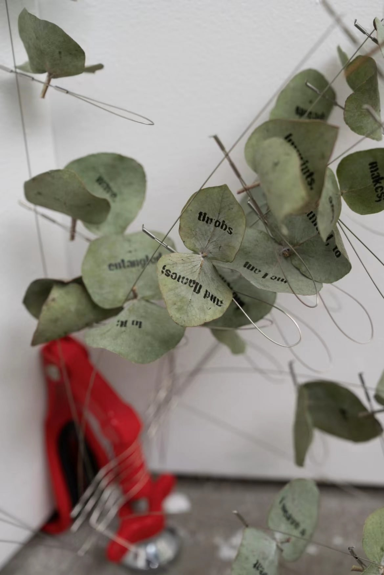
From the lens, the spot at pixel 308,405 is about 50 cm away.
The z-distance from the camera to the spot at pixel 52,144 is 52 cm.
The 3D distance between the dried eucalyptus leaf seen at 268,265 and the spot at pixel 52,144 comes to 20 cm.
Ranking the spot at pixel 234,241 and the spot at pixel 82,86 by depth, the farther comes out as the spot at pixel 82,86.
